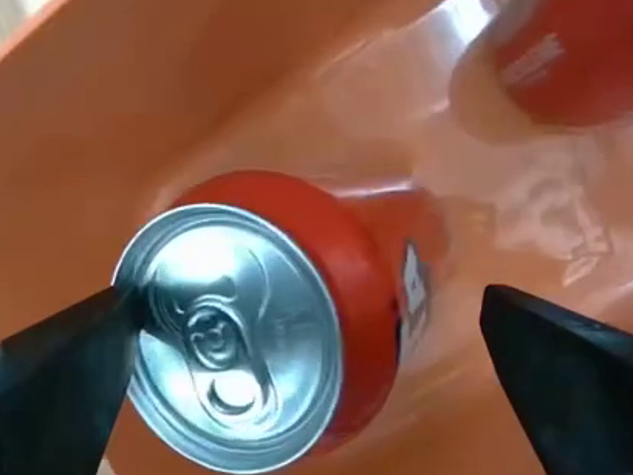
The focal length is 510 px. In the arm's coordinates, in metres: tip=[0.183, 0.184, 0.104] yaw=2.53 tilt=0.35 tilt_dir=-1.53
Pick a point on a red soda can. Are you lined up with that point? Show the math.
Red soda can: at (277, 269)
Where the gripper would land: (316, 308)
Error right in the image ≈ -0.006 m
Error up in the image ≈ 0.010 m
Image right, in the arm's axes = (cos(yaw), sin(yaw)) = (cos(2.53), sin(2.53)) = (-0.819, 0.574)
Image up, in the arm's axes = (-sin(yaw), cos(yaw)) = (-0.574, -0.819)
Move = error right × image right + error up × image up = -0.006 × (-0.819, 0.574) + 0.010 × (-0.574, -0.819) = (-0.001, -0.012) m
New position = tip + move = (0.183, 0.184) + (-0.001, -0.012) = (0.182, 0.172) m
Distance to move = √((-0.001)² + (-0.012)²) = 0.012 m
Lined up (within 0.02 m)? 0.012 < 0.02, so yes
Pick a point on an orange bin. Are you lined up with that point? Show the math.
Orange bin: at (277, 54)
Where the gripper would land: (316, 308)
Error right in the image ≈ -0.026 m
Error up in the image ≈ 0.076 m
Image right, in the arm's axes = (cos(yaw), sin(yaw)) = (cos(2.53), sin(2.53)) = (-0.819, 0.574)
Image up, in the arm's axes = (-sin(yaw), cos(yaw)) = (-0.574, -0.819)
Move = error right × image right + error up × image up = -0.026 × (-0.819, 0.574) + 0.076 × (-0.574, -0.819) = (-0.022, -0.077) m
New position = tip + move = (0.183, 0.184) + (-0.022, -0.077) = (0.161, 0.107) m
Distance to move = √((-0.022)² + (-0.077)²) = 0.080 m
Lined up (within 0.02 m)? 0.080 ≥ 0.02, so no
